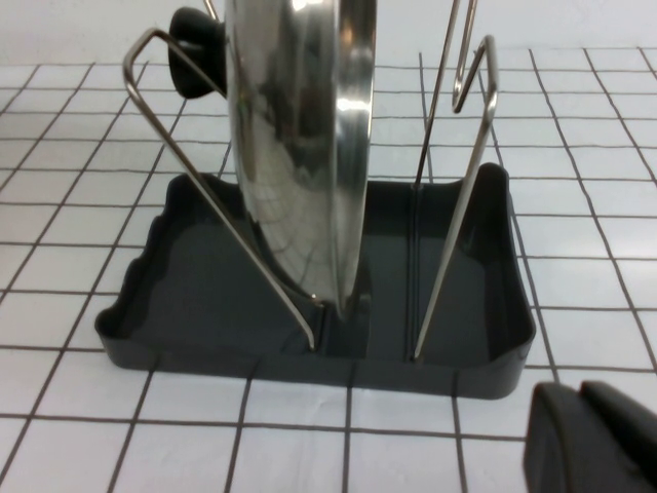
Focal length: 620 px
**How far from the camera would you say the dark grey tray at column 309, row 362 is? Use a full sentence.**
In this image, the depth of the dark grey tray at column 309, row 362 is roughly 11.6 in.

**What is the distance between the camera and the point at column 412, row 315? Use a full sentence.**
The point at column 412, row 315 lies at roughly 13.2 in from the camera.

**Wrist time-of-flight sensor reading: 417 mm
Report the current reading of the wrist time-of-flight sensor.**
The wrist time-of-flight sensor reads 417 mm.

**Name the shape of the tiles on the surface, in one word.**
Square

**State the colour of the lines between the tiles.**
Dark, brownish black

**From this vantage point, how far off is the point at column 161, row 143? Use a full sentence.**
Relative to the camera, the point at column 161, row 143 sits at a depth of 18.3 in.

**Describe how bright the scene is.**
Brightly lit

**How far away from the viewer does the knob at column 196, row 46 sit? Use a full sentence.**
The z-distance from the camera to the knob at column 196, row 46 is 9.7 in.

